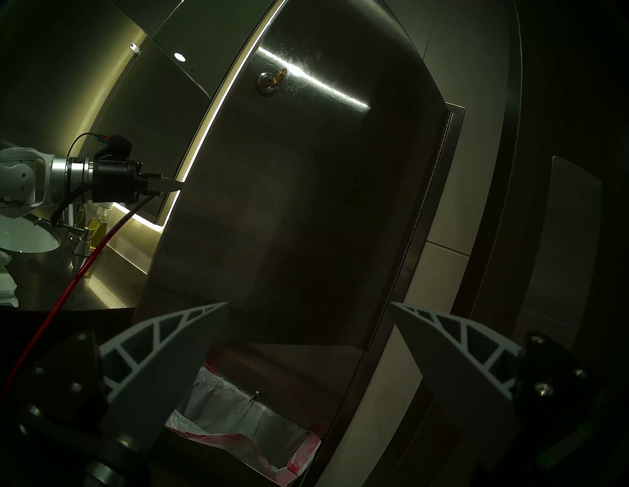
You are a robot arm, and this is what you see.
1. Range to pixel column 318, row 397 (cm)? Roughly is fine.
51 centimetres from the camera.
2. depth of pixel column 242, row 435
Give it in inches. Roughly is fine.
That's 21 inches.
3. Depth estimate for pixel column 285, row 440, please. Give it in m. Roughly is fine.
I'd say 0.51 metres.
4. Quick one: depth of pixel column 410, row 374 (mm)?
Around 410 millimetres.
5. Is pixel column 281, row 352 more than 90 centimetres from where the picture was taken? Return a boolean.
false
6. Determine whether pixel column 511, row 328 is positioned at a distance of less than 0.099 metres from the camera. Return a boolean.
false
